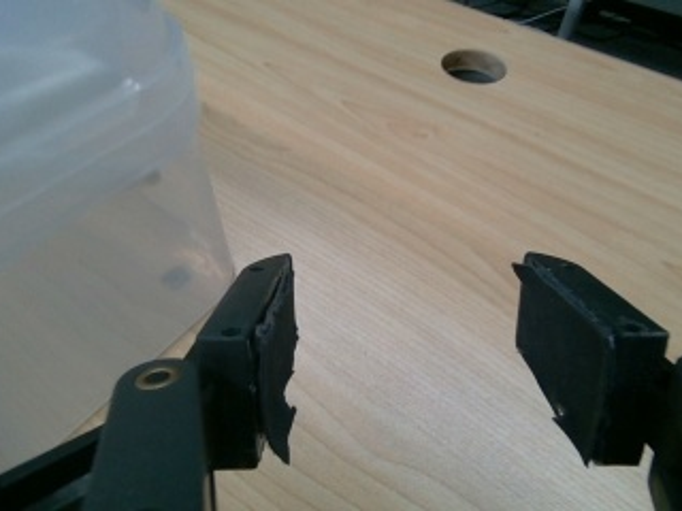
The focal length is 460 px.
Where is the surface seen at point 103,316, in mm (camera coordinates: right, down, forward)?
(-82, 21, 164)

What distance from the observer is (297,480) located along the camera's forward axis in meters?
0.172

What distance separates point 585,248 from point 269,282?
20.5cm

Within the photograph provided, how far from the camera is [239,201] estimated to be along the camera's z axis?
26.1cm

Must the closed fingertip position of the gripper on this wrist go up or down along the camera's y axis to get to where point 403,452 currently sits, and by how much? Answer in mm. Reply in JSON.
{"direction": "down", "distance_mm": 69}

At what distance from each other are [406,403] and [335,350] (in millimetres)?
38

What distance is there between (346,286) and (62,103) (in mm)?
138

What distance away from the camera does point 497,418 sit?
184 mm

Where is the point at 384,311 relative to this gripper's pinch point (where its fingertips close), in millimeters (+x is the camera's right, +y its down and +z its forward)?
(5, 20, 104)

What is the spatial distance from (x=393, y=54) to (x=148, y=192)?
268mm

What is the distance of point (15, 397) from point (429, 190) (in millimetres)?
208

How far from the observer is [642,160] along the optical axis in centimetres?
28.0

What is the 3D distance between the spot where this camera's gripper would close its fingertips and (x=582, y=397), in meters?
0.048

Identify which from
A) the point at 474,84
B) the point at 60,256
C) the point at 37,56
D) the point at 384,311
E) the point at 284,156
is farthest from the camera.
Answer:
the point at 474,84

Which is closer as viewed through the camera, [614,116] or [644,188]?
[644,188]

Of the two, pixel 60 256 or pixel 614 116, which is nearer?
pixel 60 256

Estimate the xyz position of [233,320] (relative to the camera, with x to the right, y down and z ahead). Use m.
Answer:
(-0.017, 0.011, 0.077)

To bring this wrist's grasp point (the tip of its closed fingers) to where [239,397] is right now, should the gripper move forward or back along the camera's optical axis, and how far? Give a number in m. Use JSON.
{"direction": "back", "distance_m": 0.039}

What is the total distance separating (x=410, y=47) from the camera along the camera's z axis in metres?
0.363

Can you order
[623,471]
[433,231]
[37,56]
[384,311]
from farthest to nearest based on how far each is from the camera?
[433,231] > [384,311] > [623,471] > [37,56]

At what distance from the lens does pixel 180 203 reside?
0.540 feet

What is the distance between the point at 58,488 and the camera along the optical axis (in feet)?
0.214

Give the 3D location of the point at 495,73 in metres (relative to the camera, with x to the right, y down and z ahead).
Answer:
(0.119, -0.140, 0.348)

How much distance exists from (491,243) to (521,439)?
10.1 centimetres

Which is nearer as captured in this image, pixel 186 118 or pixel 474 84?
pixel 186 118

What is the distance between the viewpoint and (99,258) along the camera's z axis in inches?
5.92

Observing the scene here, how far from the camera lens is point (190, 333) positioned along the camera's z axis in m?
0.209
